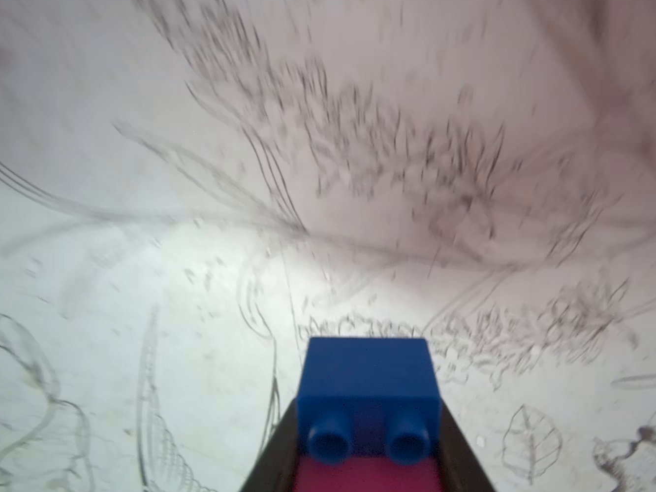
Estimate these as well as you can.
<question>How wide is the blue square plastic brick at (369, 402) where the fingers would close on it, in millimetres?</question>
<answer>32 millimetres.</answer>
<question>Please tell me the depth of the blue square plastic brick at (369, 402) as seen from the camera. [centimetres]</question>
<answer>7.2 centimetres.</answer>
